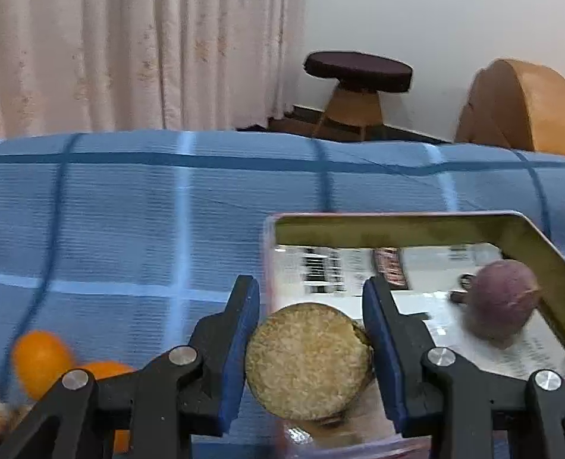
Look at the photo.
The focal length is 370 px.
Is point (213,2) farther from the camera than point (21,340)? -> Yes
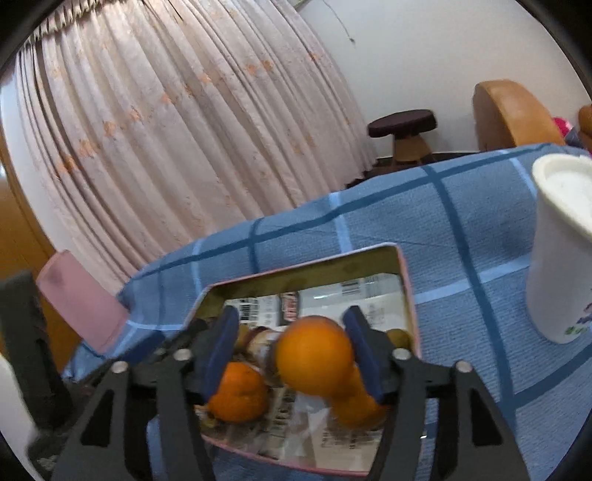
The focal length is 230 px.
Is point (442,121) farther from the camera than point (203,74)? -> Yes
